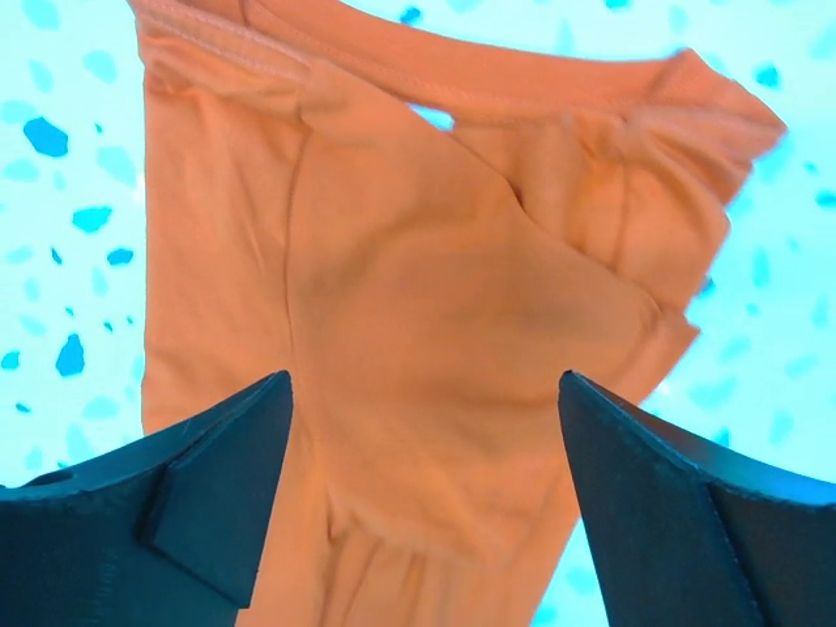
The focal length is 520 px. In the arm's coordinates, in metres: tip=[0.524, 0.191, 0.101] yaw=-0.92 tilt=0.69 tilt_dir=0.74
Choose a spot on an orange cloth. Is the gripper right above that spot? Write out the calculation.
Orange cloth: at (425, 271)
Spot straight below the gripper: (440, 326)
Offset right in the picture ≈ -0.006 m
Offset up in the picture ≈ 0.025 m
Picture right, in the arm's axes = (cos(yaw), sin(yaw)) = (cos(-0.92), sin(-0.92)) = (0.606, -0.796)
Picture up, in the arm's axes = (-sin(yaw), cos(yaw)) = (0.796, 0.606)
Move = offset right × picture right + offset up × picture up = -0.006 × (0.606, -0.796) + 0.025 × (0.796, 0.606) = (0.016, 0.020) m
New position = tip + move = (0.524, 0.191) + (0.016, 0.020) = (0.540, 0.211) m
Distance to move = √(0.016² + 0.020²) = 0.026 m
Lined up (within 0.02 m)? 0.026 ≥ 0.02, so no
